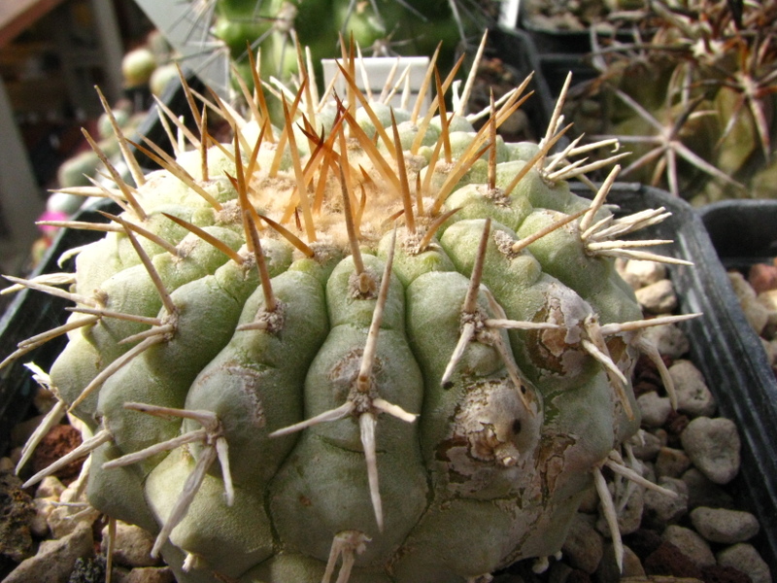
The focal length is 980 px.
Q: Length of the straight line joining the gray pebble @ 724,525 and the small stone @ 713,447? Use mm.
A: 12 millimetres
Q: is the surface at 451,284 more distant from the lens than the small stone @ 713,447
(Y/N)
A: N
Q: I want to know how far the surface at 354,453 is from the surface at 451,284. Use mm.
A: 21 millimetres
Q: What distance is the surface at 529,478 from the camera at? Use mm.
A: 110 millimetres
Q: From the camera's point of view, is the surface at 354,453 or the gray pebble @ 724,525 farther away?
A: the gray pebble @ 724,525
